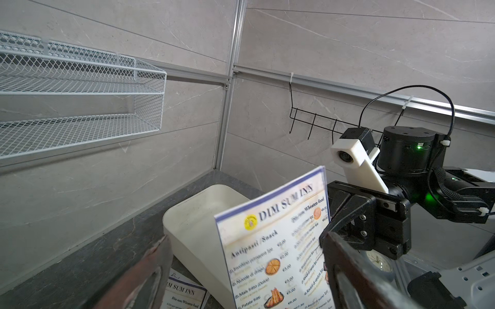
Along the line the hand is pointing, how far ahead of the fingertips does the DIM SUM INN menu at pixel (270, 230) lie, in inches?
2.6 in.
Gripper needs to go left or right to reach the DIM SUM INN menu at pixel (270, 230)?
Right.
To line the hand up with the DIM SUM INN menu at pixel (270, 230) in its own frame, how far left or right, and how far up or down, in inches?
1.0 in right, 2.7 in down.
